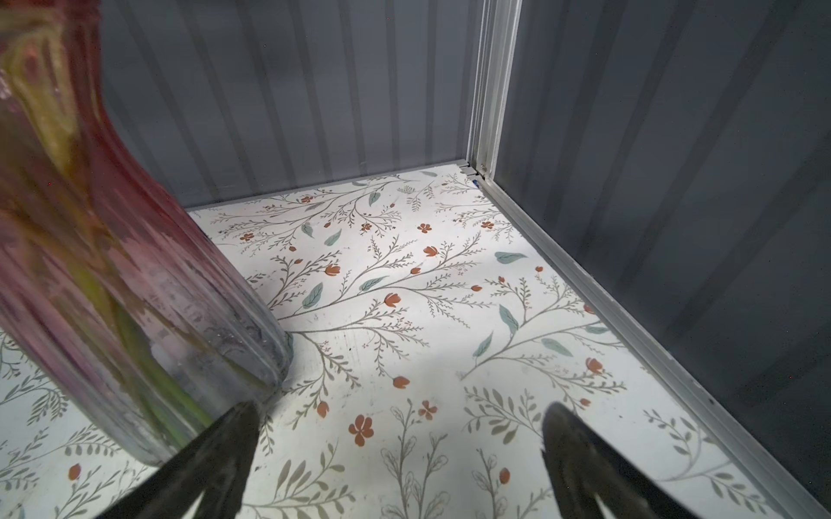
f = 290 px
the pink vase lateral side:
Left.
tool tip to the pink vase along axis:
3.8 cm.
